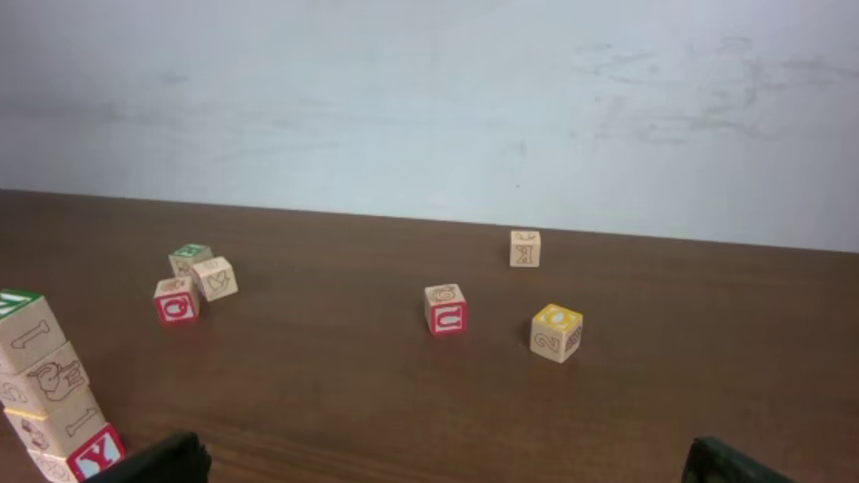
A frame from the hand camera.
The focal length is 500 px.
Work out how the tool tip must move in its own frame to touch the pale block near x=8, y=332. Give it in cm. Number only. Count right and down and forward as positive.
-21.4, 5.5, 13.7
